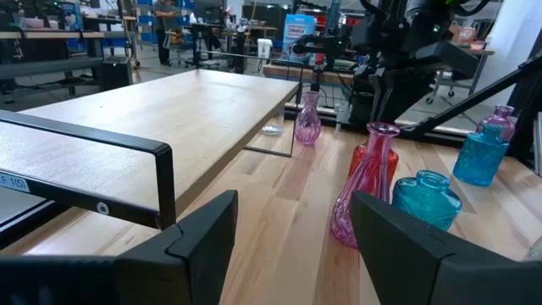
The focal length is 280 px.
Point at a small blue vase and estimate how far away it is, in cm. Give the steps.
Pixel: (484, 148)
Endpoints: (470, 183), (494, 124)
Span in the image = √((494 − 470)² + (183 − 124)²) = 64 px
True span ≈ 11.3 cm
Distance from the camera = focal length × true span ÷ span in the image = 280 × 11.3 ÷ 64 = 49.4 cm
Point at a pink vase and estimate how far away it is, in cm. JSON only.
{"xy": [367, 180], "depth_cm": 30.0}
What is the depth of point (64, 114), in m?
0.244
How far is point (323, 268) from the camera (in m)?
0.297
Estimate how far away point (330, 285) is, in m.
0.277
